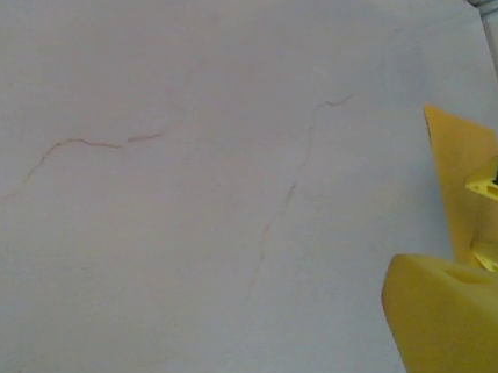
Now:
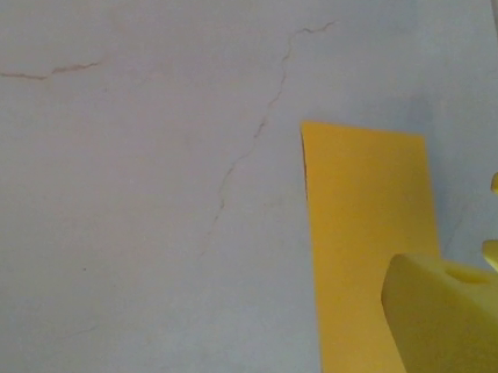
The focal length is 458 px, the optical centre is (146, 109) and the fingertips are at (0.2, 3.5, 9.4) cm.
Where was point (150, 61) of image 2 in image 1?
[200, 132]
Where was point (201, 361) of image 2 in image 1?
out of view
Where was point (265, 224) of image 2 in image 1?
[299, 276]
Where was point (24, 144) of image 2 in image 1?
[106, 201]
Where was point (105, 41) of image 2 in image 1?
[165, 116]
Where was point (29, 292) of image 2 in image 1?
[110, 325]
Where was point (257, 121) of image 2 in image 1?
[288, 184]
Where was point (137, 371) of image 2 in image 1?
out of view
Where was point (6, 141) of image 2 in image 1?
[92, 197]
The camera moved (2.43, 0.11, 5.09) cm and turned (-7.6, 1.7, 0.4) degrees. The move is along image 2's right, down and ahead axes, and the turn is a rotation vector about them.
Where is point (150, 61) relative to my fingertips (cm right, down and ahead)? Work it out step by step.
Same point in image 1: (200, 132)
Lens distortion: small
Corrected for the turn = (200, 132) rotated by (7.6, -1.7, -0.4) degrees = (186, 71)
Disparity in x = 186 − 150 = 36 px
Pixels from centre = 186 − 146 = 40 px
Depth = (focal length × move right − pixels from centre × move ahead) ÷ disparity = (458 × 2.43 − 40 × 5.09) ÷ 36 = (1112.94 − 203.6) ÷ 36 = 909.34 ÷ 36 = 25.3 cm
Right of the camera = (x − centre x) × depth ÷ focal length = (150 − 146) × 25.3 ÷ 458 = 0.2 cm
Down from the camera = (y − centre y) × depth ÷ focal length = (61 − 109) × 25.3 ÷ 458 = -2.7 cm
Offset = (right, down, depth) − fingertips = (0.2, -2.7, 25.3) − (0.2, 3.5, 9.4) = (0.0, -6.2, 15.9) cm
Would the fingertips close on that exact spot? no
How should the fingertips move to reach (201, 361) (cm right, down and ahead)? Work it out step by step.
Same point in image 1: out of view, so can't triangulate
Depth by eye ≈ 23.6 cm
Right of the camera = (x − centre x) × depth ÷ focal length = (201 − 146) × 23.6 ÷ 458 = 2.8 cm
Down from the camera = (y − centre y) × depth ÷ focal length = (361 − 109) × 23.6 ÷ 458 = 13.0 cm
Offset = (right, down, depth) − fingertips = (2.8, 13.0, 23.6) − (0.2, 3.5, 9.4) = (2.6, 9.5, 14.2) cm
Would the fingertips close on that exact spot? no
